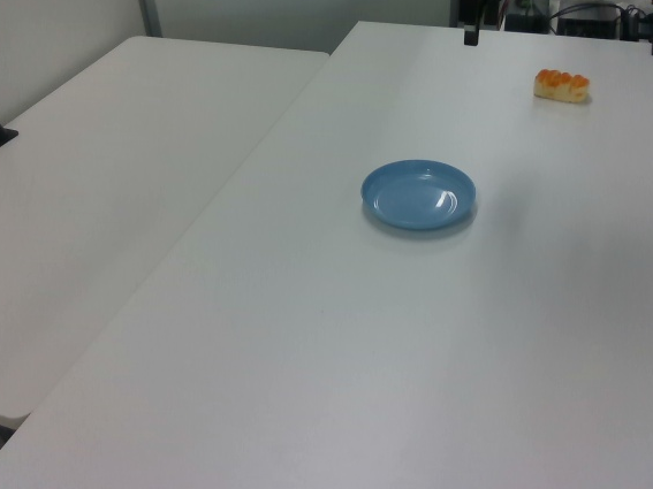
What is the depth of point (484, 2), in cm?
106.7
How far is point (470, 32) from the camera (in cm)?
108.6
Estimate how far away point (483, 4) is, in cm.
106.8
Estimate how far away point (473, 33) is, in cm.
108.5
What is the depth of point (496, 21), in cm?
115.9
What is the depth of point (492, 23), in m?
1.165
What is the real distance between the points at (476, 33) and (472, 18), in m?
0.041
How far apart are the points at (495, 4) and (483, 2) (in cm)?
8.8
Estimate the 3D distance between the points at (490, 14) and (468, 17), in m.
0.120
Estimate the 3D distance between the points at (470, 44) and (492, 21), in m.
0.093
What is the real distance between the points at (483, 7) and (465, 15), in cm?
3.2
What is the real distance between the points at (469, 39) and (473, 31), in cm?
1.7
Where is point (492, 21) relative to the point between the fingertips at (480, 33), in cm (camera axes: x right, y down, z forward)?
2.5, -2.7, 2.5
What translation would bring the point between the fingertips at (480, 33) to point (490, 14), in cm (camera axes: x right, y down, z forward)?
2.0, -3.8, 2.0
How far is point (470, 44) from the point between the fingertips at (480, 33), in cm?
4.9
